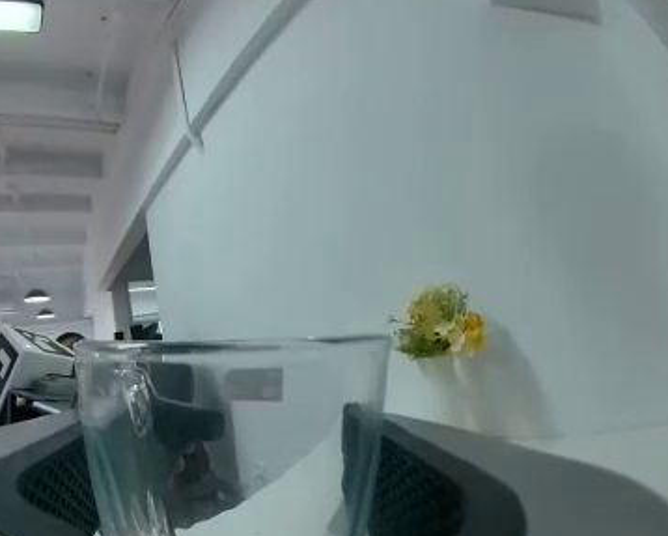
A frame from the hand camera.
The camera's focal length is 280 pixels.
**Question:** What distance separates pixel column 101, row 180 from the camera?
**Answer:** Approx. 2.79 m.

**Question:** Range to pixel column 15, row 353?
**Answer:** Approx. 0.11 m.

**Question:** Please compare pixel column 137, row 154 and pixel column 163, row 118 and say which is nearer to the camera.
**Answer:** Pixel column 163, row 118.

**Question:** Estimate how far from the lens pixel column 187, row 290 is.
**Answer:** Approx. 1.43 m.

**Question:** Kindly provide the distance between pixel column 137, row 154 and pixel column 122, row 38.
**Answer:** Approx. 1.00 m.

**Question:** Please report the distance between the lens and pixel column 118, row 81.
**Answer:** Approx. 1.82 m.

